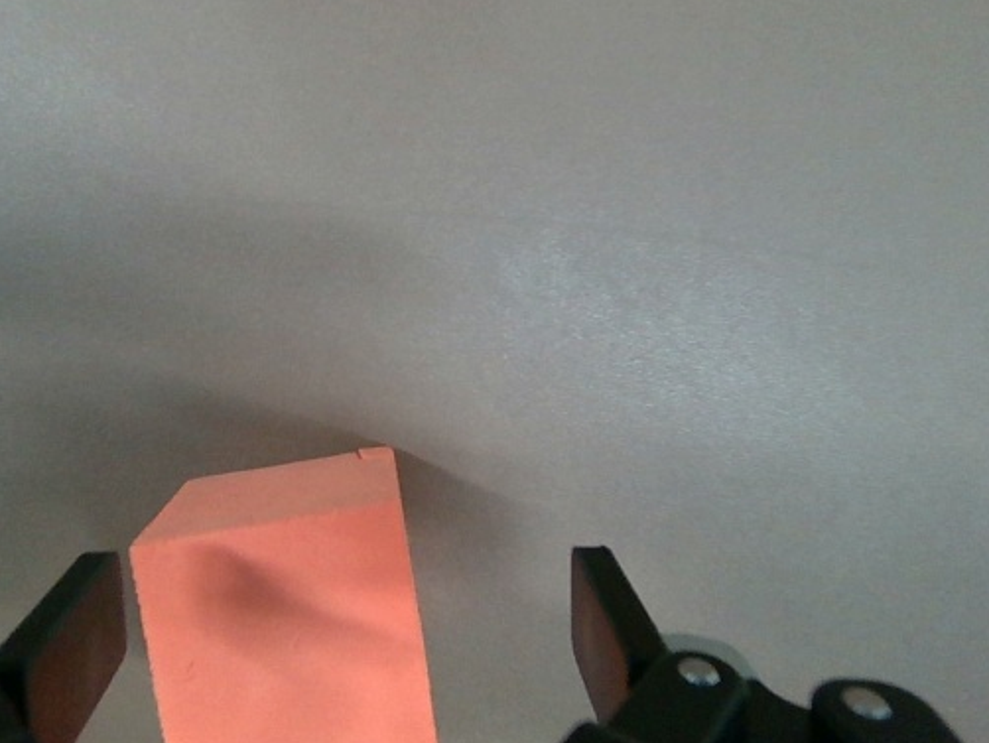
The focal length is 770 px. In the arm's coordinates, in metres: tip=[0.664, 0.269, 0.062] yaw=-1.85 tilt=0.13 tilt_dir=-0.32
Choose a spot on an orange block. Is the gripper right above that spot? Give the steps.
Orange block: at (284, 613)
Where the gripper would land: (351, 539)
Gap right in the picture ~ -0.016 m
Gap up in the picture ~ -0.016 m
Picture right, in the arm's axes = (cos(yaw), sin(yaw)) = (cos(-1.85), sin(-1.85)) = (-0.276, -0.961)
Picture up, in the arm's axes = (-sin(yaw), cos(yaw)) = (0.961, -0.276)
Move = gap right * picture right + gap up * picture up = -0.016 * (-0.276, -0.961) + (-0.016) * (0.961, -0.276) = (-0.011, 0.020) m
New position = tip + move = (0.664, 0.269) + (-0.011, 0.020) = (0.653, 0.289) m
Length of the move = sqrt((-0.011)**2 + 0.020**2) = 0.023 m
Lined up (within 0.02 m)? 0.023 >= 0.02, so no
